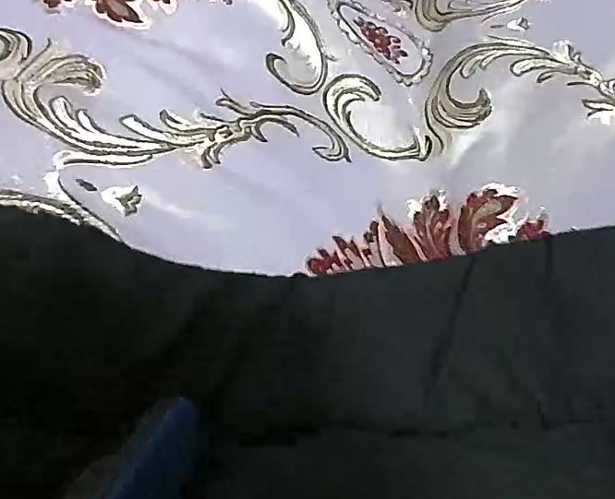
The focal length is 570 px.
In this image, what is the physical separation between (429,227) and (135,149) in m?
0.154

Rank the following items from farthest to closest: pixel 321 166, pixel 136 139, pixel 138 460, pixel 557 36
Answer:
1. pixel 557 36
2. pixel 321 166
3. pixel 136 139
4. pixel 138 460

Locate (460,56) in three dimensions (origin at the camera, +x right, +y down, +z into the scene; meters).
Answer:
(0.094, -0.124, 0.341)

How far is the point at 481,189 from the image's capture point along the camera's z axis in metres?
0.299

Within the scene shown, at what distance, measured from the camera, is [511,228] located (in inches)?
11.05

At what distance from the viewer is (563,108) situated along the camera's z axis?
29.9 cm

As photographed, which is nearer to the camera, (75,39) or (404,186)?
(75,39)

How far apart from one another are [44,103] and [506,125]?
0.245 metres

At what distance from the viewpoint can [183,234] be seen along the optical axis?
20.7cm

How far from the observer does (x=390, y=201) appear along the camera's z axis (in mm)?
288

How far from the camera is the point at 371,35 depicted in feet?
1.145

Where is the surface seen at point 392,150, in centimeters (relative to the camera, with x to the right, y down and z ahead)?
(4.7, -5.5, 31.1)

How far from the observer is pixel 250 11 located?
308 millimetres

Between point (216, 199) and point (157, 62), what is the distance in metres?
0.086

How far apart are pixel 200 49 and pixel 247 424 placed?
0.214 meters

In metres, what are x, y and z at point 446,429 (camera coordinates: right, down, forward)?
(0.029, 0.039, 0.117)

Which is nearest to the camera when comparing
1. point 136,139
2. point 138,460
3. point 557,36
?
point 138,460

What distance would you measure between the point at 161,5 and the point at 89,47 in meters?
0.059

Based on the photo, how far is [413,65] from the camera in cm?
35.6

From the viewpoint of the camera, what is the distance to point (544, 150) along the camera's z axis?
29.3cm

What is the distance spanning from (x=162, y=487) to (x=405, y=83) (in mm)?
300

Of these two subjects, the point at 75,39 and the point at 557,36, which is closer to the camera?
the point at 75,39
